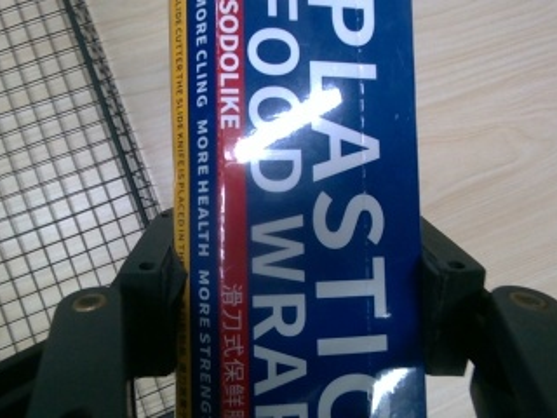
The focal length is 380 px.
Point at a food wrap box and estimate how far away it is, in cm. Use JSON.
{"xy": [298, 213], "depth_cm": 6.5}
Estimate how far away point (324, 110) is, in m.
0.066
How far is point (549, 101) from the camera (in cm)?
27.9
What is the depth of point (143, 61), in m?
0.250
